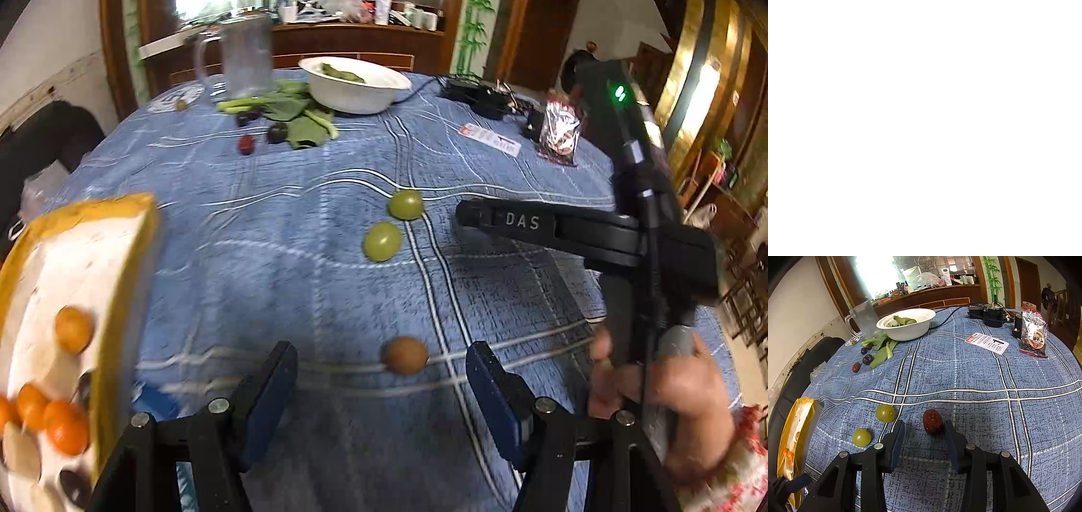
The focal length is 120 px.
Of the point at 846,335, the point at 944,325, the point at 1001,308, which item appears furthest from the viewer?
the point at 846,335

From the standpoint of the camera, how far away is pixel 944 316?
0.337 metres

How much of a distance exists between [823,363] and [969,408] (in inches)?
39.48

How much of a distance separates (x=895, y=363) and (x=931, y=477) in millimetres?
196

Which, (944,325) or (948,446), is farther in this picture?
(944,325)

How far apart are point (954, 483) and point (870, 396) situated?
0.513 feet

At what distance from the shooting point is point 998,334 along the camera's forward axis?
21.2 centimetres

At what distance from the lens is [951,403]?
14.3 cm

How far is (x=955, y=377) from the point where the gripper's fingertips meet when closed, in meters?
0.080

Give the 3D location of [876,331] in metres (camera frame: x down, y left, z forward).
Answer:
(-0.204, 0.160, 0.351)

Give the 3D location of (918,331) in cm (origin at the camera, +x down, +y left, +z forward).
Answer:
(-13.7, 1.0, 25.1)

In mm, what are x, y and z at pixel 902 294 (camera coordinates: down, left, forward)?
(-836, 178, 782)

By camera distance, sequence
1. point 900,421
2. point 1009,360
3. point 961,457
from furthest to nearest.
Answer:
point 1009,360 → point 900,421 → point 961,457

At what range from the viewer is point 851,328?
34.1cm

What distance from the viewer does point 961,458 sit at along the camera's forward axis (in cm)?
6.7

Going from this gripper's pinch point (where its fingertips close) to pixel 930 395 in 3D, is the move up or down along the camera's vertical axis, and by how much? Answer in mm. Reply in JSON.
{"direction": "up", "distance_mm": 32}

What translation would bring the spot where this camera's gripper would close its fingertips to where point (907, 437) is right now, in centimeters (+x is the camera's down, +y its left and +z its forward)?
(1.6, 1.9, 0.1)

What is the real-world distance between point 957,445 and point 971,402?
7.2cm

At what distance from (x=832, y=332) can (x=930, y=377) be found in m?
1.662

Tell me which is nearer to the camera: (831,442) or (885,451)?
(885,451)

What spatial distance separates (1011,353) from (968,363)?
0.094 m

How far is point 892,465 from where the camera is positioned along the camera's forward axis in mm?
65

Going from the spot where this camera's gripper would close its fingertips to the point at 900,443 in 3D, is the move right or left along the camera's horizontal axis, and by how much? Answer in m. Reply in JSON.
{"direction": "left", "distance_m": 0.020}

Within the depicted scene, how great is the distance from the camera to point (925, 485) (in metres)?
0.091

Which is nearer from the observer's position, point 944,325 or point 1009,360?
point 1009,360

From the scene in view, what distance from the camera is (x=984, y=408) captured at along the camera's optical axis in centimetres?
12.5

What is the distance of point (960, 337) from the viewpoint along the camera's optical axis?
23.3cm
